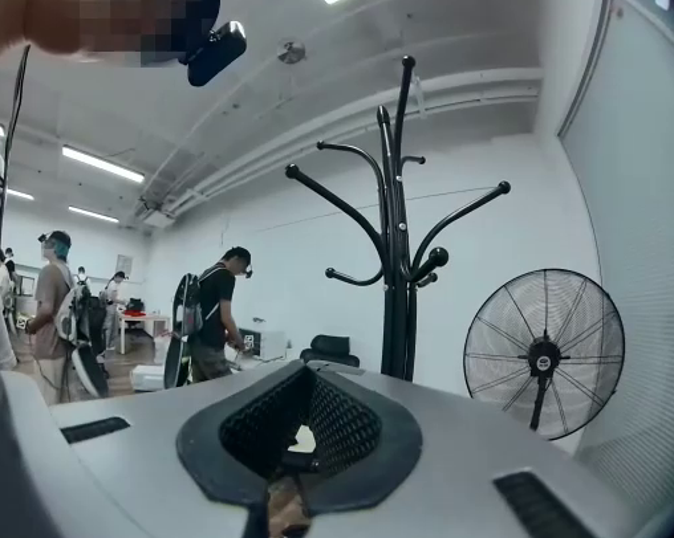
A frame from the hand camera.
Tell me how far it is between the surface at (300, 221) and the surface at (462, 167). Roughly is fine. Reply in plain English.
A straight line from the surface at (300, 221) to the surface at (462, 167) would be 5 feet long.
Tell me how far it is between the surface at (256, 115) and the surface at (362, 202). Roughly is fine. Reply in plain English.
A straight line from the surface at (256, 115) to the surface at (362, 202) would be 5 feet long.
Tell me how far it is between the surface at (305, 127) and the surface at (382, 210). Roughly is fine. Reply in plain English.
A straight line from the surface at (305, 127) to the surface at (382, 210) would be 5 feet long.
